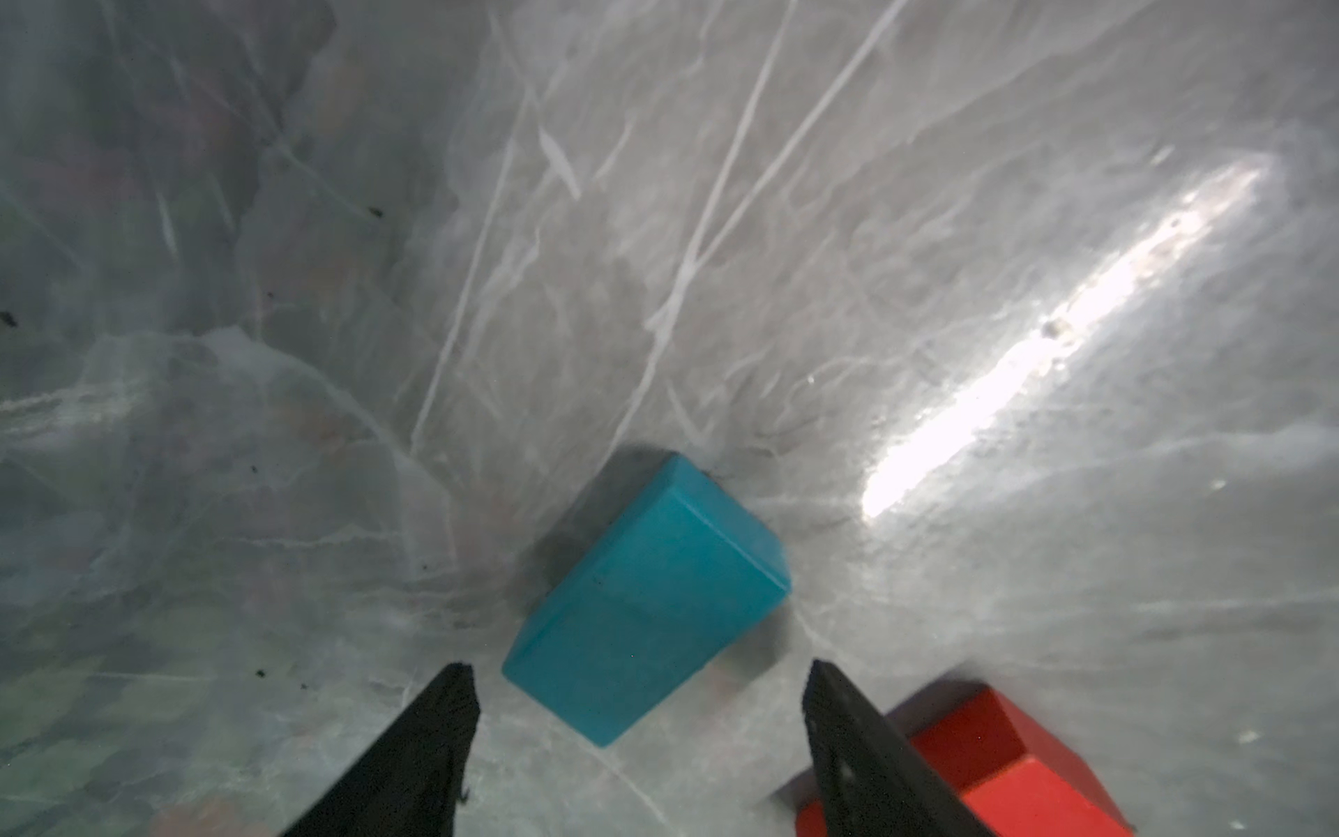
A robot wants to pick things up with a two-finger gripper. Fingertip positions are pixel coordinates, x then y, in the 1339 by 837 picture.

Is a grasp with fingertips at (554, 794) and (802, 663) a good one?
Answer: No

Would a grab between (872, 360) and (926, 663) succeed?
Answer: No

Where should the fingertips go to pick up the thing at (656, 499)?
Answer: [[545, 516], [731, 671]]

